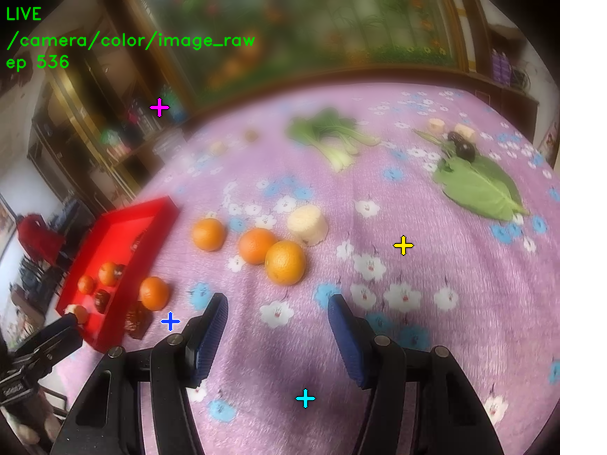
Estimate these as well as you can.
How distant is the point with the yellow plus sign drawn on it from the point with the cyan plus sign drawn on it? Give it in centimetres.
13.5
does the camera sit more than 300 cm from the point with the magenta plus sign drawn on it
no
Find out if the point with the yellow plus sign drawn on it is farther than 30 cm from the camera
no
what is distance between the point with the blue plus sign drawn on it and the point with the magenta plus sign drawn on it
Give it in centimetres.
165.6
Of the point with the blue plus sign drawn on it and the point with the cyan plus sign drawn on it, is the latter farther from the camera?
no
